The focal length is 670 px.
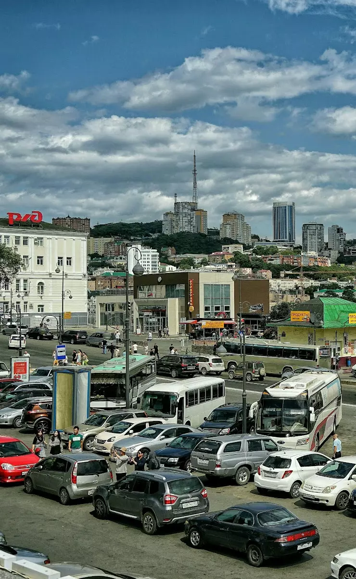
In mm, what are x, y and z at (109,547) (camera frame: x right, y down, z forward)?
(-1533, 5817, 15023)

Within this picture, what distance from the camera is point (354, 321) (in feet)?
195

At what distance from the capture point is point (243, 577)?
13094mm

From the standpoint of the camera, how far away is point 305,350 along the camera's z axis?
171ft

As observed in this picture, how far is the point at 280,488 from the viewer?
19859 millimetres

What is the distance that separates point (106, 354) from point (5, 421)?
3083cm

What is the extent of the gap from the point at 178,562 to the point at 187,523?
1421 mm

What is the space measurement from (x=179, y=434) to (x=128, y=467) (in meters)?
2.57

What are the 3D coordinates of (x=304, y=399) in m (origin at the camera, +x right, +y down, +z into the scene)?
(5.01, 4.35, 26.36)

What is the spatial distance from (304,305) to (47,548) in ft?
166

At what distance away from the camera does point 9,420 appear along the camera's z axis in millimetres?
32594

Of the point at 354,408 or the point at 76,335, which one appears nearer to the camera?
the point at 354,408

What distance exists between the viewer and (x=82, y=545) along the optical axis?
49.7 feet

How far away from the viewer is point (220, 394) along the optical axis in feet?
113

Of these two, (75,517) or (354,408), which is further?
(354,408)

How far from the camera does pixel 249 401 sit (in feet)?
134

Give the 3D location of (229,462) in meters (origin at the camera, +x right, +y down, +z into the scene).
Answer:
(1.63, 5.54, 21.28)

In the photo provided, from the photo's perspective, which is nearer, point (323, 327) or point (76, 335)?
point (323, 327)

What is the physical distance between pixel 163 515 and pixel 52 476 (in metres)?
4.94

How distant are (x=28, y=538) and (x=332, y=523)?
765cm

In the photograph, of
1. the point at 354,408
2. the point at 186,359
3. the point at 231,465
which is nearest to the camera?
the point at 231,465

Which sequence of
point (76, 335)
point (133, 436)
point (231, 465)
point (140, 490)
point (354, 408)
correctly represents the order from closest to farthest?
1. point (140, 490)
2. point (231, 465)
3. point (133, 436)
4. point (354, 408)
5. point (76, 335)

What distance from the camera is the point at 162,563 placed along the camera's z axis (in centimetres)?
1386
